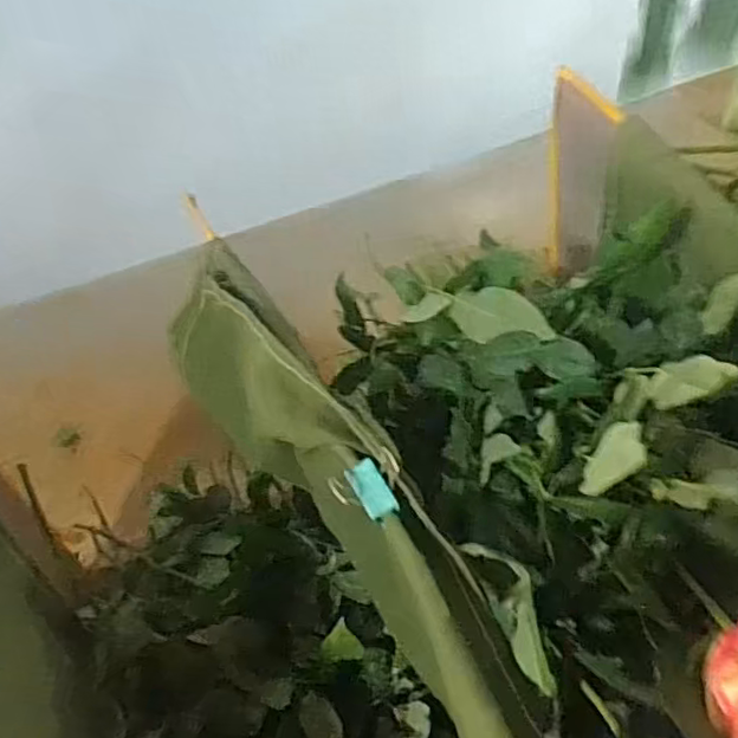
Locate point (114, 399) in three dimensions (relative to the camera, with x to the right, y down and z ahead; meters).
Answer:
(-0.333, 0.054, 1.020)

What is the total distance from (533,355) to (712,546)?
0.180 meters

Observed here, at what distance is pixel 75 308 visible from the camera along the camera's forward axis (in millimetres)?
981

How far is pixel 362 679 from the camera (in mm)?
543

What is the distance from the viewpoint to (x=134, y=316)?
1068mm

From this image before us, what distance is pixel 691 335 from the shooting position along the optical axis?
48.0 cm

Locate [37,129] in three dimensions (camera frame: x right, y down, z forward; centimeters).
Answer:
(-35.3, -24.4, 89.5)

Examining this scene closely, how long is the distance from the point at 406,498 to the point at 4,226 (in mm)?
657

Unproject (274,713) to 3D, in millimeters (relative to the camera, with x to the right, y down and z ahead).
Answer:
(-74, 278, 554)

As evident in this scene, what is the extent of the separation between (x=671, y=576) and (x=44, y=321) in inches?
31.92

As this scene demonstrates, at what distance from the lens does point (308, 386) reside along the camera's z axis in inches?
16.15

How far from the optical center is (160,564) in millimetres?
696

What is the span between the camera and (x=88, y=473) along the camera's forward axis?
0.979m

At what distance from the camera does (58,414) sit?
951 millimetres

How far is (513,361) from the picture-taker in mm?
475
